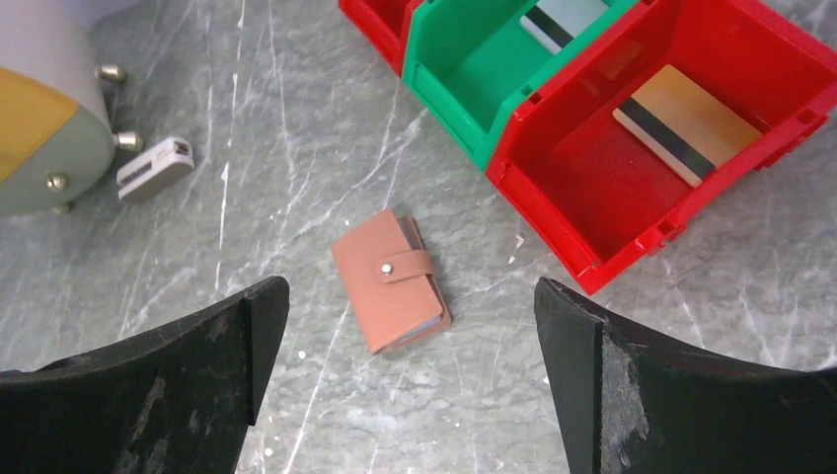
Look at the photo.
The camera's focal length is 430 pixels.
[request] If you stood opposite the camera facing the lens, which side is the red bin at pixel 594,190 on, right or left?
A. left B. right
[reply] A
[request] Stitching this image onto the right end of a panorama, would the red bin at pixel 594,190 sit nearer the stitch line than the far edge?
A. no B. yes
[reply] A
